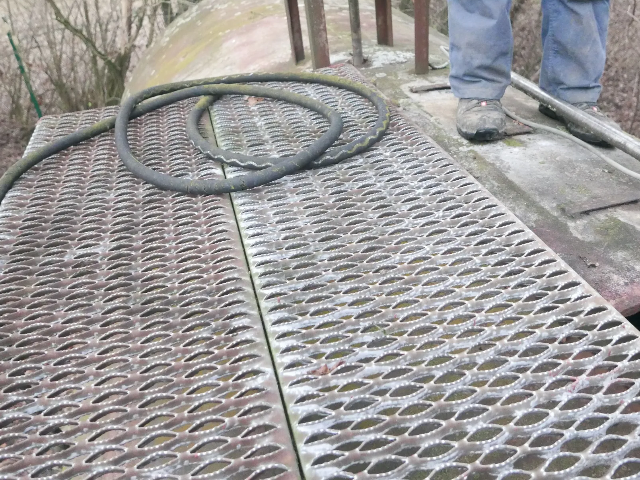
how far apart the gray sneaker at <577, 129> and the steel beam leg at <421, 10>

The steel beam leg at <421, 10> lies at a distance from the gray sneaker at <577, 129> of about 71 centimeters.

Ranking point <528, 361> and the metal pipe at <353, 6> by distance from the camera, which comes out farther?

Checking point <528, 361> against the metal pipe at <353, 6>, the farther from the camera turns out to be the metal pipe at <353, 6>.

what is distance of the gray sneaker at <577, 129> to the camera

The camera's distance to the gray sneaker at <577, 129> comes out to 233 centimeters.

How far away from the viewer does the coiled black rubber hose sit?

The range from the camera to the coiled black rubber hose is 204 centimeters.

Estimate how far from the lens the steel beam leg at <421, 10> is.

From where the picture was taken, the steel beam leg at <421, 10> is about 273 centimeters away.

